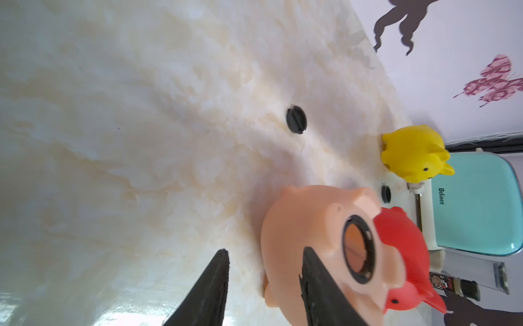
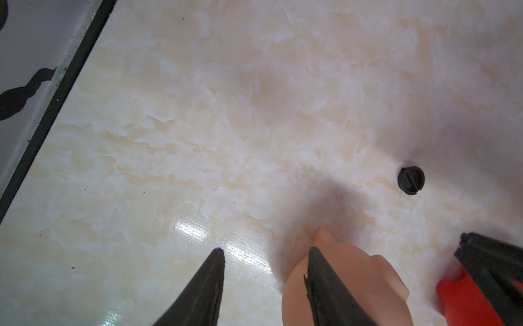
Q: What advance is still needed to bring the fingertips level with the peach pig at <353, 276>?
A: 0.03 m
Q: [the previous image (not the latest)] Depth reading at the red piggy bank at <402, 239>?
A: 0.21 m
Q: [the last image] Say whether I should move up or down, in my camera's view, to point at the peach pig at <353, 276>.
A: down
